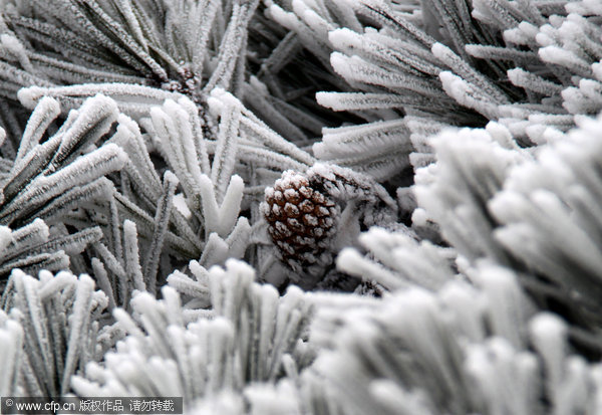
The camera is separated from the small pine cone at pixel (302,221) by 38.5 cm.
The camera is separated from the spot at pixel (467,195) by 27.9 cm.
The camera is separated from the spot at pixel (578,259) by 26.4 cm.
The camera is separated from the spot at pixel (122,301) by 39.8 cm.
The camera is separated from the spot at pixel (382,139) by 42.2 cm.
